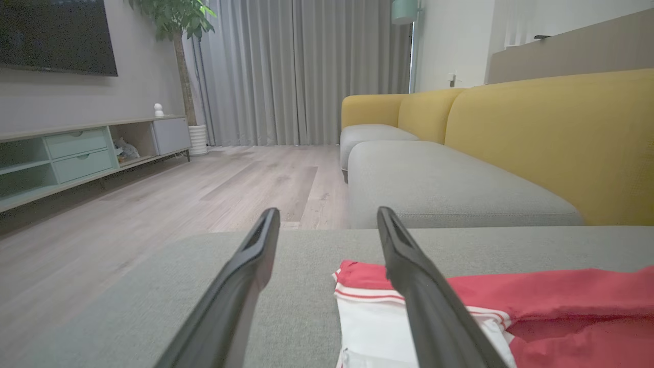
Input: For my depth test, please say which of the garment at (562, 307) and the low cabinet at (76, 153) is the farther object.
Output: the low cabinet
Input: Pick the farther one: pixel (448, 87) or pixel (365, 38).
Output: pixel (365, 38)
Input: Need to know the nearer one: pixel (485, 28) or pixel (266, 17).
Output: pixel (485, 28)
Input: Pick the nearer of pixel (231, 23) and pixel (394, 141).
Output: pixel (394, 141)
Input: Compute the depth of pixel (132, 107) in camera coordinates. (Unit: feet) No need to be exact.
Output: approximately 8 ft
